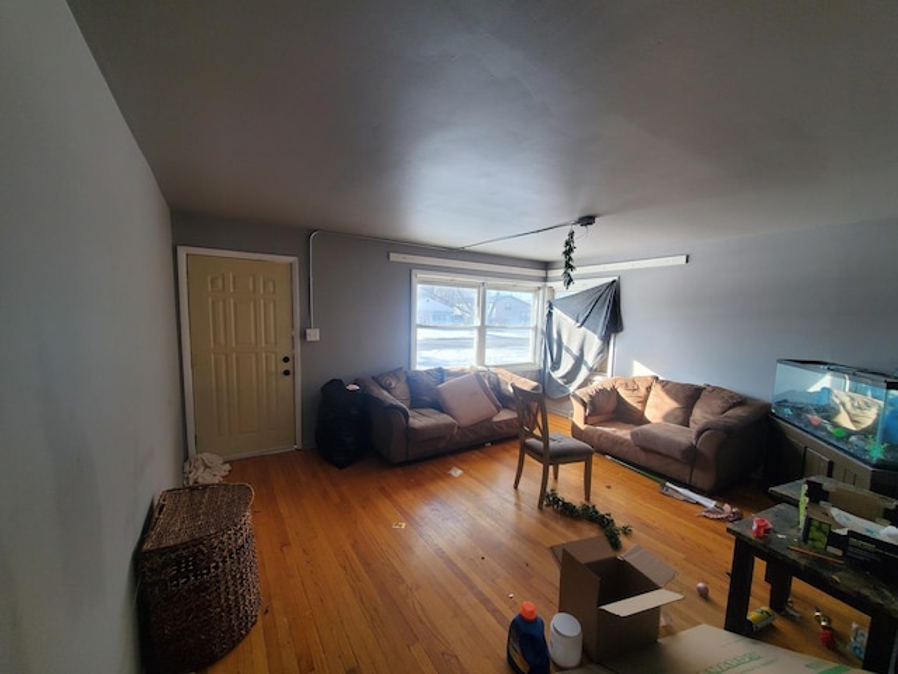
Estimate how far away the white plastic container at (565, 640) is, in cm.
149.8
